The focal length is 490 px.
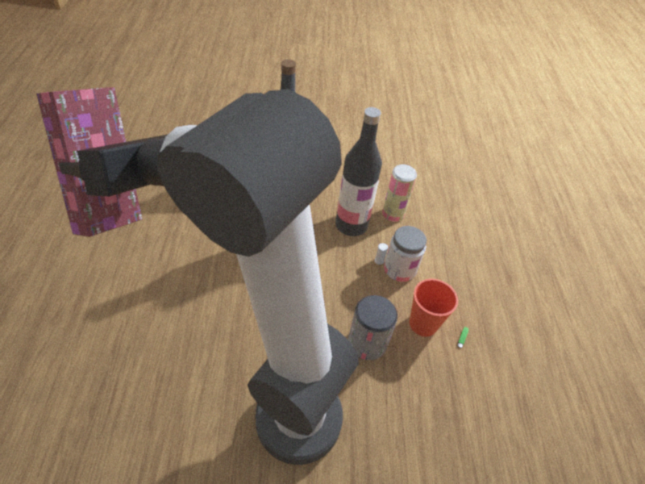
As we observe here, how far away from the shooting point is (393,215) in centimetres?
110.9

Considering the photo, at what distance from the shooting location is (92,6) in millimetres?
1687

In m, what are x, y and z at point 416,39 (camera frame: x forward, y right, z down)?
(1.720, 0.332, -0.714)

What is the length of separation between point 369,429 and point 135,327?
18.11 inches

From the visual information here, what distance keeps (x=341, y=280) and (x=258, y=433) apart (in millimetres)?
356

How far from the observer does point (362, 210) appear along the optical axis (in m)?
1.030

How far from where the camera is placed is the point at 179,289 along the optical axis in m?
0.961

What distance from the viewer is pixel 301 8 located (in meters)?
1.807

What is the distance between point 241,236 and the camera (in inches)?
16.66

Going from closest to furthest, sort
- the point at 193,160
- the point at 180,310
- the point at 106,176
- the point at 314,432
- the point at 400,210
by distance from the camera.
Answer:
the point at 193,160 < the point at 106,176 < the point at 314,432 < the point at 180,310 < the point at 400,210

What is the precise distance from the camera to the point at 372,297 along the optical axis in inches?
33.55

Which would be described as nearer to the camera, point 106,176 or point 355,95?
point 106,176

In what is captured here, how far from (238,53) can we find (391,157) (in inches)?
25.75

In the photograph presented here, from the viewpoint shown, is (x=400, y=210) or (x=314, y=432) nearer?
(x=314, y=432)

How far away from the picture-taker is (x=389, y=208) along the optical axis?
110.1cm

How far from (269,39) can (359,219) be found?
35.58 inches

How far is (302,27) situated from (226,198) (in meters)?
1.494

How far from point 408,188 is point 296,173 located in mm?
671

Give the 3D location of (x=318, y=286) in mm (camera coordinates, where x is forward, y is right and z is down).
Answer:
(544, -4, 50)

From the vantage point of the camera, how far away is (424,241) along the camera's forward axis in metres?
0.954

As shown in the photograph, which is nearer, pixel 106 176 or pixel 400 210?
pixel 106 176

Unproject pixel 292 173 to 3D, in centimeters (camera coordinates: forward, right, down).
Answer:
(40.8, -2.5, -5.7)

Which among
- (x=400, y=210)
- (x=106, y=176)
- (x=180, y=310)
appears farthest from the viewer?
(x=400, y=210)
